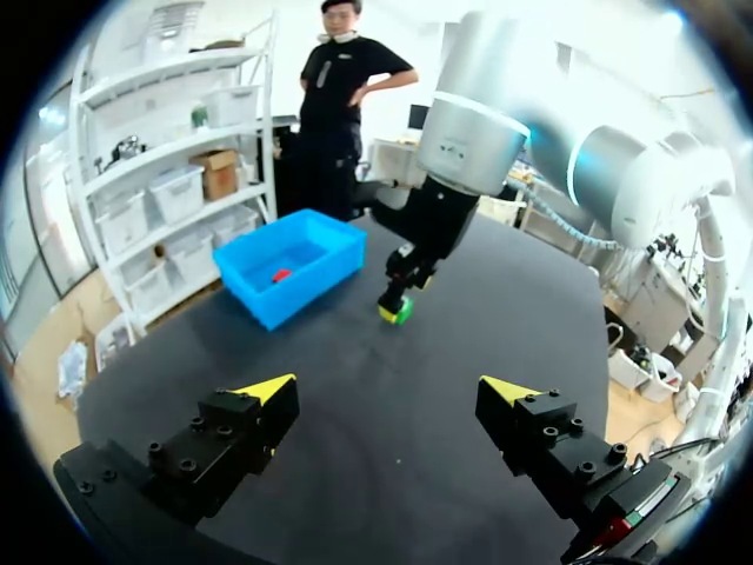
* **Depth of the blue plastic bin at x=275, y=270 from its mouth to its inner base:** 6.8 centimetres
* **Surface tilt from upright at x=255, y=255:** 6 deg
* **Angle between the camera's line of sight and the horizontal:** 39 deg
